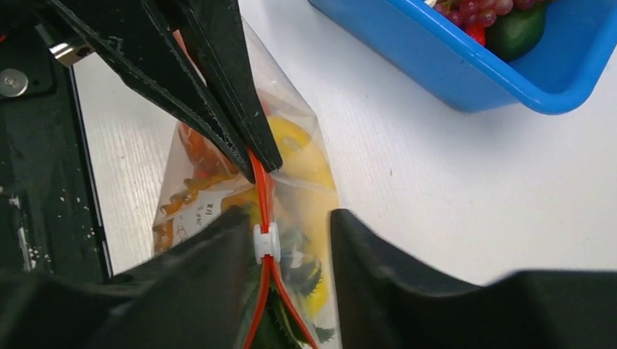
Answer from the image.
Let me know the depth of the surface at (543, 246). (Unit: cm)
The distance from the camera to the surface at (543, 246) is 41.9 cm.
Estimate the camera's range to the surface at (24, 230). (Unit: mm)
The z-distance from the camera to the surface at (24, 230) is 332 mm.
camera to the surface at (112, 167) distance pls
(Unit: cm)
Relative to the camera, the surface at (112, 167) sits at a depth of 35.5 cm.
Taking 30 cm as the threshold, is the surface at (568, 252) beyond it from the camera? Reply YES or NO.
YES
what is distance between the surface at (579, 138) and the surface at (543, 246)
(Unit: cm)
The direct distance between the surface at (579, 138) and the surface at (543, 246) works out to 14.4 cm.
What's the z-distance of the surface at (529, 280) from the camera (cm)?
Relative to the camera, the surface at (529, 280) sits at a depth of 3.5 cm.
